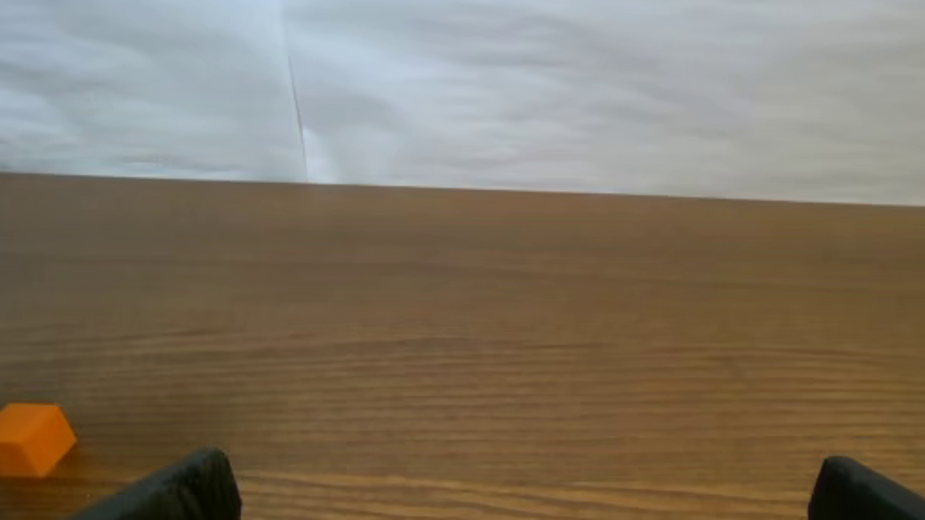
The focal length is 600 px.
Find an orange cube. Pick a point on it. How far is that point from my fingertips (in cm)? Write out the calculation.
Where the fingertips would meet: at (520, 487), depth ≈ 9.9 cm
Orange cube: at (20, 438), depth ≈ 29.3 cm
Ahead = object depth - fingertip depth = 29.3 - 9.9 = 19.4 cm
Right of the fingertips ≈ -24.7 cm
Down from the fingertips ≈ 3.6 cm
Straight-line distance = √(ahead² + right² + down²) = √(19.4² + (-24.7)² + 3.6²) = 31.6 cm
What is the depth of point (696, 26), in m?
0.54
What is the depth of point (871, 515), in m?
0.08
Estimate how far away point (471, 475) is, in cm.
31.3
